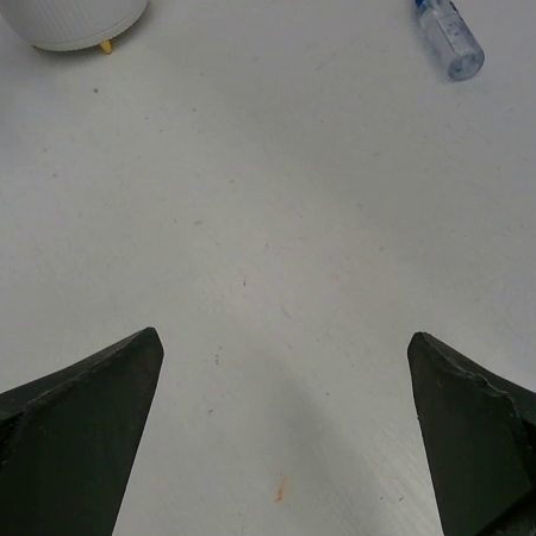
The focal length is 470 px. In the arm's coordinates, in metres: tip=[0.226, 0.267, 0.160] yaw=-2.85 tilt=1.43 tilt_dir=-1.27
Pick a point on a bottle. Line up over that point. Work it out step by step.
Bottle: at (457, 49)
Going straight down, the gripper lands at: (313, 446)
Error right in the image ≈ 0.125 m
Error up in the image ≈ 0.306 m
Image right, in the arm's axes = (cos(yaw), sin(yaw)) = (cos(-2.85), sin(-2.85)) = (-0.958, -0.287)
Image up, in the arm's axes = (-sin(yaw), cos(yaw)) = (0.287, -0.958)
Move = error right × image right + error up × image up = 0.125 × (-0.958, -0.287) + 0.306 × (0.287, -0.958) = (-0.032, -0.329) m
Goal = tip + move = (0.226, 0.267) + (-0.032, -0.329) = (0.194, -0.062) m
Length of the move = √((-0.032)² + (-0.329)²) = 0.331 m
Lined up before the move (within 0.02 m)? 0.331 ≥ 0.02, so no
